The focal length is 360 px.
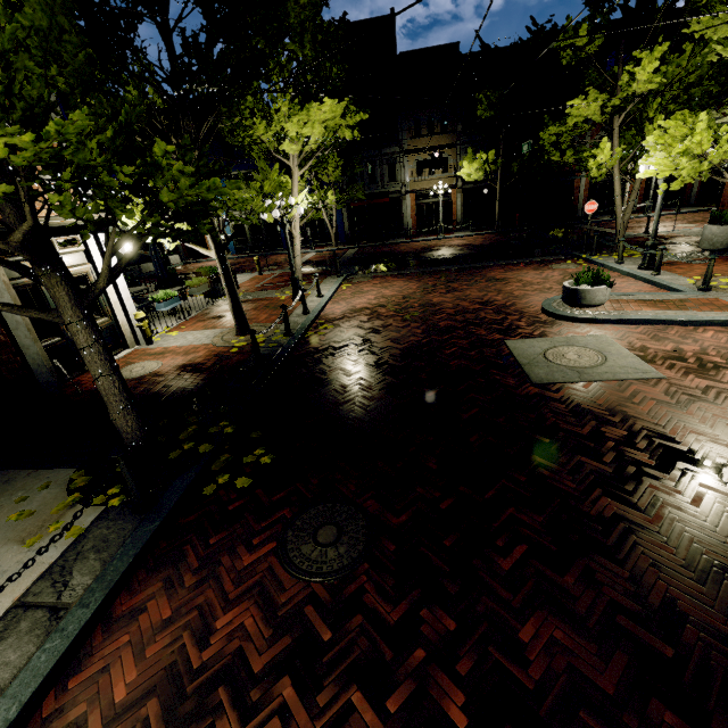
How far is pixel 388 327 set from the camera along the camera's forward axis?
32.2ft

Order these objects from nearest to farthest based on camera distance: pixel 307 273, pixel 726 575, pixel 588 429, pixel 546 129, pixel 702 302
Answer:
1. pixel 726 575
2. pixel 588 429
3. pixel 702 302
4. pixel 546 129
5. pixel 307 273

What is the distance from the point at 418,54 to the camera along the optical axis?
25.8 metres

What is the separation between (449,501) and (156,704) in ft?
9.90

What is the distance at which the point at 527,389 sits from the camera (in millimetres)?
6074

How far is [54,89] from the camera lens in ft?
10.4

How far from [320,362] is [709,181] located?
117 ft

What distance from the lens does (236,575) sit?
355 cm

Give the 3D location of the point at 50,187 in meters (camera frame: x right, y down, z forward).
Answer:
(-2.55, -1.44, 2.96)

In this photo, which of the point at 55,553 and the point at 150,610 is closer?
the point at 150,610

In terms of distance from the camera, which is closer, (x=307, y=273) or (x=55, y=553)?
(x=55, y=553)

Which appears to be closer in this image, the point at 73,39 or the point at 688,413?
the point at 73,39

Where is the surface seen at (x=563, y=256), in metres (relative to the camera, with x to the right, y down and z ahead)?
(8.61, -4.64, 15.70)

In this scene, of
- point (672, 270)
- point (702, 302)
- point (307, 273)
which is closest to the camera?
point (702, 302)

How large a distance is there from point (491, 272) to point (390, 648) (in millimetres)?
13934

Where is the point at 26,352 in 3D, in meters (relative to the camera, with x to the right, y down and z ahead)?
(-6.75, -0.24, 7.29)

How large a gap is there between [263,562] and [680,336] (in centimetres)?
857

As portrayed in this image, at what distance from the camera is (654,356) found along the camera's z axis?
6625 mm

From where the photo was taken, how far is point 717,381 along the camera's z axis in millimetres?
5660

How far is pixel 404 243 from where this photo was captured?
2625cm

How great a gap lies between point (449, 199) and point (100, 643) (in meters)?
31.9

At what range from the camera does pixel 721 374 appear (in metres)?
5.82

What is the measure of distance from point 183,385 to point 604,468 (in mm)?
7397
